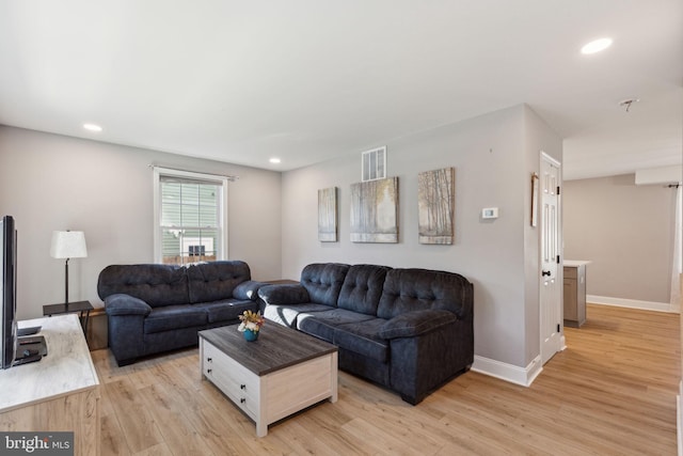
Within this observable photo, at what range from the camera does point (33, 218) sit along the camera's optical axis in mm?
3512

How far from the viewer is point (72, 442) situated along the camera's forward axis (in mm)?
1252

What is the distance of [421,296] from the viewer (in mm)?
3176

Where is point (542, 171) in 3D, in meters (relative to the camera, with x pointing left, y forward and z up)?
(-2.02, 3.23, 0.57)

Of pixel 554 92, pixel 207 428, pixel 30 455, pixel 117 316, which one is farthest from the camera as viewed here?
pixel 117 316

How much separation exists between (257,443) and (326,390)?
2.02 ft

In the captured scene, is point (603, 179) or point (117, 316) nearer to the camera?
point (117, 316)

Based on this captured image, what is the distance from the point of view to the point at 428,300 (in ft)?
10.2

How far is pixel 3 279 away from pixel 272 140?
9.68 feet

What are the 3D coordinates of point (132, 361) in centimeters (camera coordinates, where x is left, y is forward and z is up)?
(215, 330, -137)

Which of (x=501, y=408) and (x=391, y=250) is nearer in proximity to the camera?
(x=501, y=408)

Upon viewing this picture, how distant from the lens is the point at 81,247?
3.42m

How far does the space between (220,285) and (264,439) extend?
268cm

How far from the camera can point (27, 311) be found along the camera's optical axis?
3473 mm

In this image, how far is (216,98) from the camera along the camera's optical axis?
2764 millimetres

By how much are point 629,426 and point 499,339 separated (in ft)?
3.20

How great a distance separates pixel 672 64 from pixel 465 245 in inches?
75.7

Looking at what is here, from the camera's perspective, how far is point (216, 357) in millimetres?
2711

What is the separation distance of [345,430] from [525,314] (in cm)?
183

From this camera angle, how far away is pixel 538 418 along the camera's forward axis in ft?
7.63

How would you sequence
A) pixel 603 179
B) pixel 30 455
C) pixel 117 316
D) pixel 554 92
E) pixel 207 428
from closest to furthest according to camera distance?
1. pixel 30 455
2. pixel 207 428
3. pixel 554 92
4. pixel 117 316
5. pixel 603 179

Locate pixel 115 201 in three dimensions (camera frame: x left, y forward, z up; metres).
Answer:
(2.84, 4.04, 0.34)

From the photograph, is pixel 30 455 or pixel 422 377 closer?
pixel 30 455
